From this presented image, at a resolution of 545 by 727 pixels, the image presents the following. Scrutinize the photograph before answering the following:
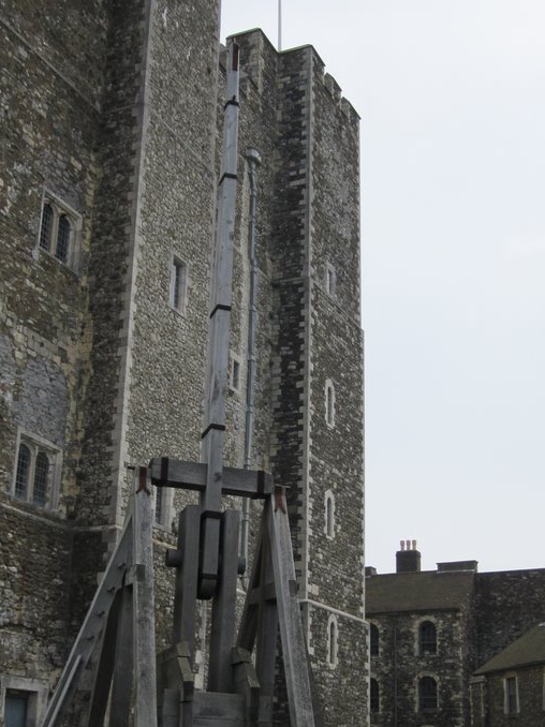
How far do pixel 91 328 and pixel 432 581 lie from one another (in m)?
36.0

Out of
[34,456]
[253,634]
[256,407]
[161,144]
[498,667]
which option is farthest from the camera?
[498,667]

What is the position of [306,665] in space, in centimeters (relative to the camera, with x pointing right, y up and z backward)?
(23, -201, -664)

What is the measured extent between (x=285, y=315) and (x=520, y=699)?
817 inches

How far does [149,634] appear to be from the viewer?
650 centimetres

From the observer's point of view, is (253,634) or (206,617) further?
(206,617)

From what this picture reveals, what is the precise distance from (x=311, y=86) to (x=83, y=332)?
14.8m

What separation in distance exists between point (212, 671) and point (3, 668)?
969 cm

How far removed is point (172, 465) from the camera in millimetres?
7603

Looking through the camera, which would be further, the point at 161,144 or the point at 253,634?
the point at 161,144

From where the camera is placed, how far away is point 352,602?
91.9 ft

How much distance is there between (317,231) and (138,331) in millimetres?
11348

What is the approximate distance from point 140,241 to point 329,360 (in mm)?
10139

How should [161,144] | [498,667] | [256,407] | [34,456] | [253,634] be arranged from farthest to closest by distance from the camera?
[498,667]
[256,407]
[161,144]
[34,456]
[253,634]

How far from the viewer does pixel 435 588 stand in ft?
165

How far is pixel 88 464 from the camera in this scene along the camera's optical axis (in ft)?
60.9

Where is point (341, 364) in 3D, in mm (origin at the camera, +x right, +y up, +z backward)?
(2023, -26, -29860)

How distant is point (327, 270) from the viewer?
30218 mm

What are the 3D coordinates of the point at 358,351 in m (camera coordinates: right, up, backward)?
(2.65, 0.37, -31.34)

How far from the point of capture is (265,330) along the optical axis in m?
28.2

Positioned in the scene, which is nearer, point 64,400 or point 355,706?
point 64,400

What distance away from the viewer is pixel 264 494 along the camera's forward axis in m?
7.63

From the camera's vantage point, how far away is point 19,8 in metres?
19.3
